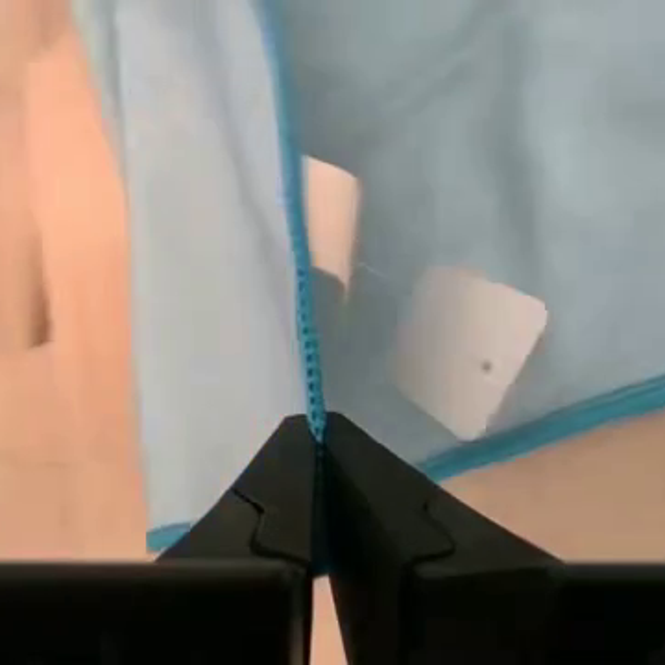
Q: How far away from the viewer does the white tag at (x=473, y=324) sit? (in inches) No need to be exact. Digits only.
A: 7
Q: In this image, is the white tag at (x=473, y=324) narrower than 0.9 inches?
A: no
